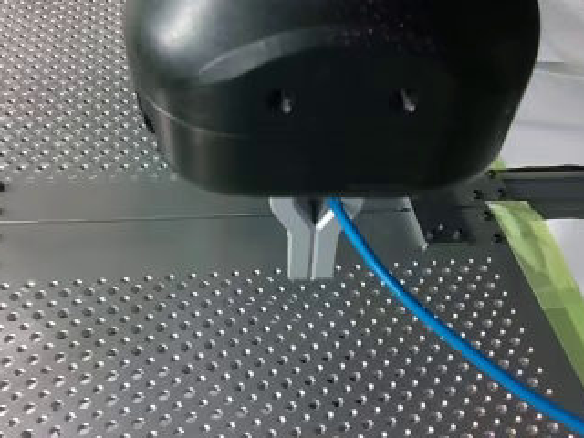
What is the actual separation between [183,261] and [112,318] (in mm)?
83

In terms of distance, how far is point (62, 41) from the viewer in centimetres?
68.4

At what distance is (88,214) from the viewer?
53.0 centimetres

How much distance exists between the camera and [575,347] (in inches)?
20.64

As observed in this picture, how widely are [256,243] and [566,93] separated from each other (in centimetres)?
51.1

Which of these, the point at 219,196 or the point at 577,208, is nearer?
the point at 219,196

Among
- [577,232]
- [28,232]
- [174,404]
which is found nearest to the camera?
[174,404]

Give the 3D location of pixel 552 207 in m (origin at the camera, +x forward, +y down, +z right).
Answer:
(0.641, -0.013, 0.293)

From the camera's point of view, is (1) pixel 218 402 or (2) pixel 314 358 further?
(2) pixel 314 358

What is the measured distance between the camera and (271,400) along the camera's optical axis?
17.50 inches

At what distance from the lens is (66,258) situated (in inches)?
19.55

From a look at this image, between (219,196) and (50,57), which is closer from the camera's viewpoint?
(219,196)

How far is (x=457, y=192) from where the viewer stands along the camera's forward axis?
24.66 inches

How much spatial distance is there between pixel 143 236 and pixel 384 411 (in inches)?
10.57

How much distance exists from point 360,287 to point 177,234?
182mm

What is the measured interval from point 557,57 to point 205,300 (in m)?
0.65

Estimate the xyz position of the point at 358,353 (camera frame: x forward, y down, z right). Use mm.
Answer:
(484, 117, 58)

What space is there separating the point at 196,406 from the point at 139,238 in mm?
173

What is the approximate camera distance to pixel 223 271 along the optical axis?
20.26 inches

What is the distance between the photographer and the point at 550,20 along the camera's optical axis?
2.934 feet

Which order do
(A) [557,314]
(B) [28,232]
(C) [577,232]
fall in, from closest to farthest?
(B) [28,232], (A) [557,314], (C) [577,232]

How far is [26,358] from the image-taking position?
43.3cm

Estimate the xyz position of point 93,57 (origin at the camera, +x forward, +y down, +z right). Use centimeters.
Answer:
(67.5, -19.6, -24.1)
